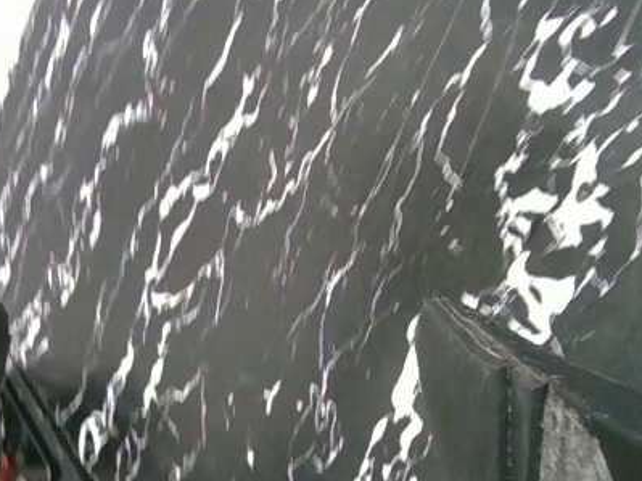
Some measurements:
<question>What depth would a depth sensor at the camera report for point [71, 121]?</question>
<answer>About 569 millimeters.</answer>
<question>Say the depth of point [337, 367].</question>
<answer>338 millimeters from the camera.</answer>
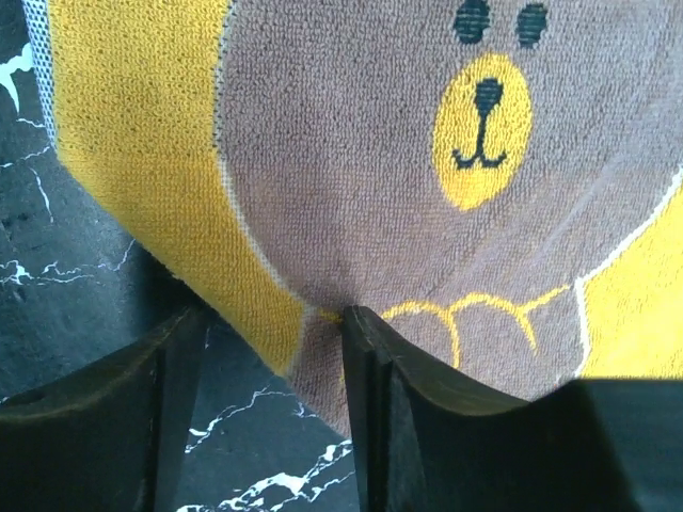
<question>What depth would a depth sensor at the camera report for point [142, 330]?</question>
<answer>About 147 millimeters.</answer>
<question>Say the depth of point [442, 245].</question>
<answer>155 millimeters from the camera.</answer>
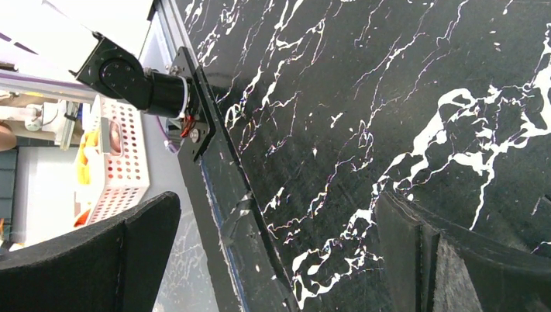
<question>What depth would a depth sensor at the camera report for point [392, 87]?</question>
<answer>About 234 millimeters.</answer>
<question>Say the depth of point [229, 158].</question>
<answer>416 millimeters from the camera.</answer>
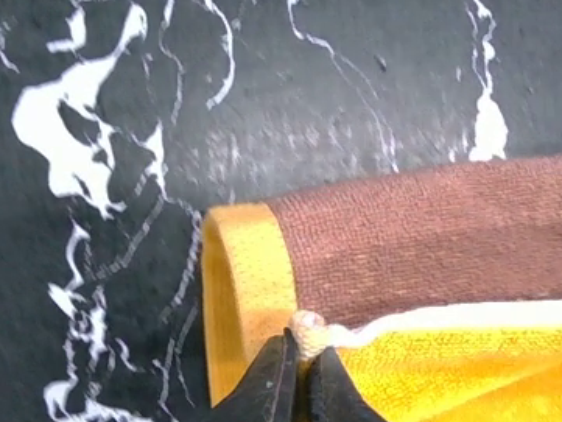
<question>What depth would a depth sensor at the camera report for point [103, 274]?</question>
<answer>About 193 millimeters.</answer>
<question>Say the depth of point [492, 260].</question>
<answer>180 millimeters from the camera.</answer>
